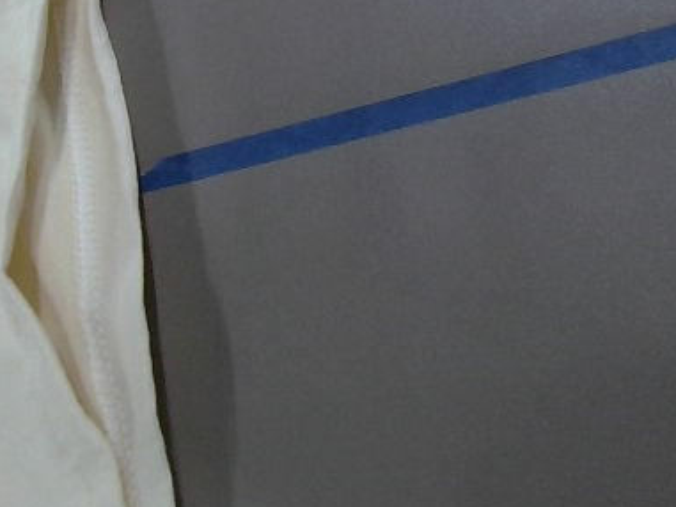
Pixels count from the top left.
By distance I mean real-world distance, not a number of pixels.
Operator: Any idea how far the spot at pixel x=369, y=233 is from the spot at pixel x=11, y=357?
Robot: Estimated: 11.9 centimeters.
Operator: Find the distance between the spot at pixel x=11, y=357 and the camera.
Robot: Roughly 26.5 centimeters.
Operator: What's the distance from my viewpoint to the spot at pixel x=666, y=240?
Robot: Depth: 20.8 centimeters.
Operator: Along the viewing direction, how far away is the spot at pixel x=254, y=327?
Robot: Depth: 24.3 centimeters.
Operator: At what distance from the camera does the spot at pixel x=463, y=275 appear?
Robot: Roughly 22.5 centimeters from the viewpoint.
